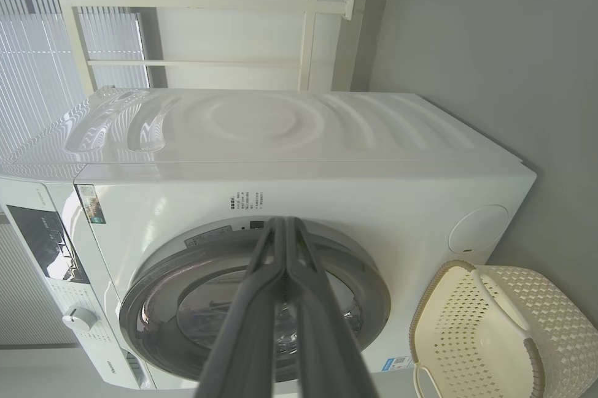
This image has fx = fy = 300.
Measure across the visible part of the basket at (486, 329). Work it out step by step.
Actual size ≈ 30.5 cm
Edge pixels: (409, 329), (595, 329)
Apparent size = 595 − 409 = 186 px
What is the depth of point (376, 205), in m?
0.464
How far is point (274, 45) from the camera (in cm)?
124.9
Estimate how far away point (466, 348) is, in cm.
62.4
